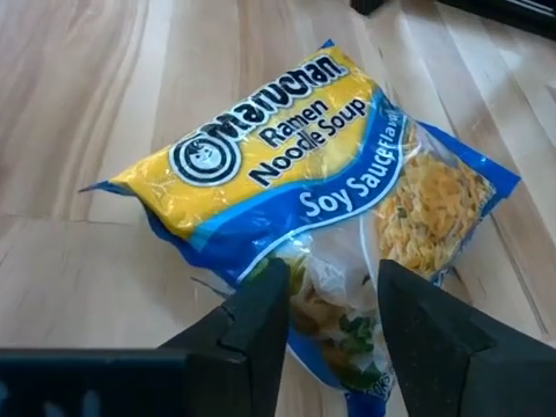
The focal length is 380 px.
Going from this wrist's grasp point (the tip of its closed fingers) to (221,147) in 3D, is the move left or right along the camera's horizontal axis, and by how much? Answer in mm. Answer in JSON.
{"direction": "left", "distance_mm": 37}

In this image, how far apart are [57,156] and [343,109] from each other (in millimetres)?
112

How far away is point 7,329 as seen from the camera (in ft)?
0.373

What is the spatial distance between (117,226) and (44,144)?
0.045 metres

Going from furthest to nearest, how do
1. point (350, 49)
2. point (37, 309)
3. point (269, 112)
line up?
point (350, 49)
point (269, 112)
point (37, 309)

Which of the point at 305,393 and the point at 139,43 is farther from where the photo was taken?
the point at 139,43

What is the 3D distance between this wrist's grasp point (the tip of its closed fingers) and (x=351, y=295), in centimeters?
0.7

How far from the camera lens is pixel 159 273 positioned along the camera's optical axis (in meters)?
0.134

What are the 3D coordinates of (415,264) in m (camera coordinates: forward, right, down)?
(0.122, 0.046, 0.019)

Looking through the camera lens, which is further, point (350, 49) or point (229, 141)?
point (350, 49)

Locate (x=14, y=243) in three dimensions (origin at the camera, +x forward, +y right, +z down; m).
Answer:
(0.127, -0.085, 0.011)

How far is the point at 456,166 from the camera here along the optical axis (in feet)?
0.502

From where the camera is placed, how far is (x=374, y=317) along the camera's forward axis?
110 mm

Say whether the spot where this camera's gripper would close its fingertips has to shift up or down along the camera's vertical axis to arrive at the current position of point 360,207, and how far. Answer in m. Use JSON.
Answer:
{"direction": "up", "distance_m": 0.020}

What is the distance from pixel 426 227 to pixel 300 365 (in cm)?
6.6

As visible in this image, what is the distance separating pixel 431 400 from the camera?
0.070 m

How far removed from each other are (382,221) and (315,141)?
38 mm

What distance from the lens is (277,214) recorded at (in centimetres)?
11.6

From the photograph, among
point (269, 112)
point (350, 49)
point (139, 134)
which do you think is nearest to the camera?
point (269, 112)

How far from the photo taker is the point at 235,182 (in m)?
0.121

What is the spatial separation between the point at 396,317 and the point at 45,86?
0.544 ft

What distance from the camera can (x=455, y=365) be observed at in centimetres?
6.1

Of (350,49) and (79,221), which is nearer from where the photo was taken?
(79,221)

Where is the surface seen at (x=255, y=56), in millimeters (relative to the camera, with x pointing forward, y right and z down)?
(216, -13, -87)

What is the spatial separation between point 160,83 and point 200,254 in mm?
105

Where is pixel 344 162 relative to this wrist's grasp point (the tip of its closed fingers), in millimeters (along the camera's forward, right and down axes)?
(25, 6, -37)

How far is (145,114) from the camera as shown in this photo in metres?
0.171
